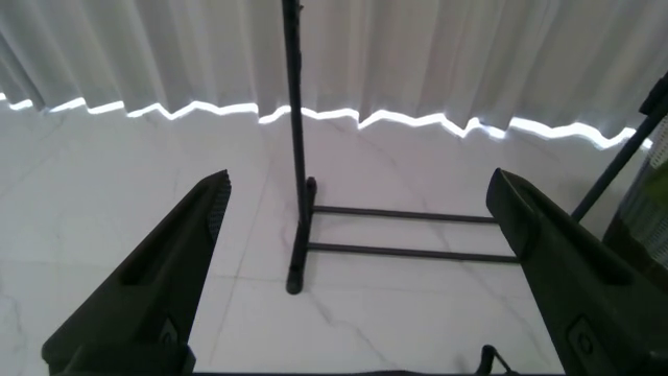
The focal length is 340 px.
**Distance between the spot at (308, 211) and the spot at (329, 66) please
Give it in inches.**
Looks like 24.1 in.

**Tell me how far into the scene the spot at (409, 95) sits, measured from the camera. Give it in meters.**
Maybe 1.360 m.

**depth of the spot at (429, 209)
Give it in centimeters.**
106.7 cm.

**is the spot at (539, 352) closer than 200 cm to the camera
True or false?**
true

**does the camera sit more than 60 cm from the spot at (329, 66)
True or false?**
true

